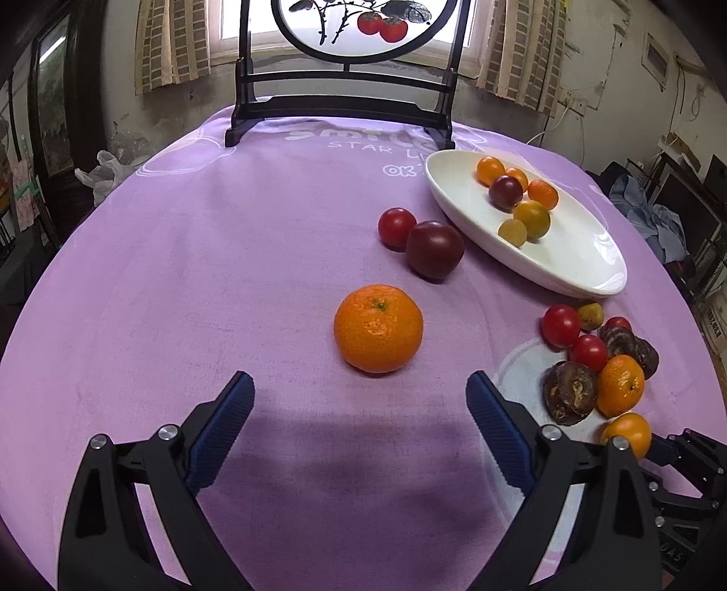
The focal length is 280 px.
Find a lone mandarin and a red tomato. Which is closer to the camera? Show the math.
Lone mandarin: pixel (378, 328), depth: about 12.6 cm
Red tomato: pixel (396, 228), depth: about 20.1 cm
Depths: 12.6 < 20.1
Closer to the camera: lone mandarin
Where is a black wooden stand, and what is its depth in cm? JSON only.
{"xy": [339, 114], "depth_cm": 39.2}
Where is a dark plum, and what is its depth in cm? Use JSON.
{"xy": [435, 249], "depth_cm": 17.7}
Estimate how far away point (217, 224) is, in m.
0.210
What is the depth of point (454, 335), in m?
0.166
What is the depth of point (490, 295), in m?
0.190
